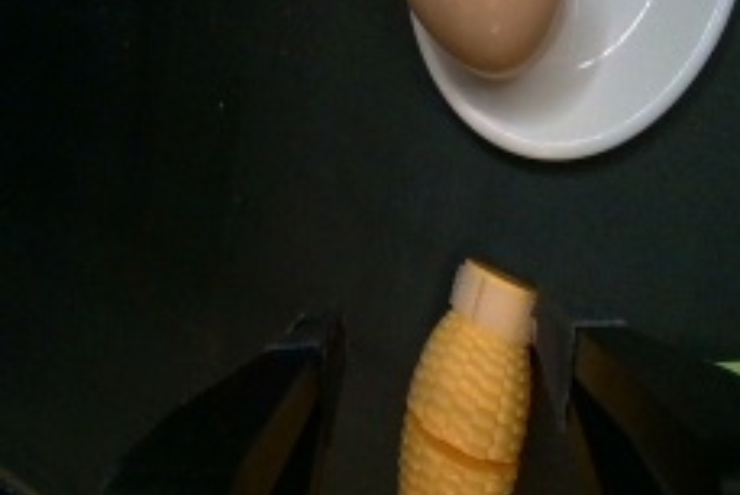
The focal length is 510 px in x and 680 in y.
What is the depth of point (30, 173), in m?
0.248
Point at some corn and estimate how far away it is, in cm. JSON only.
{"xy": [463, 431], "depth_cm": 16.4}
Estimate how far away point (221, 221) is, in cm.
21.4
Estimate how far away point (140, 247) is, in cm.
23.0
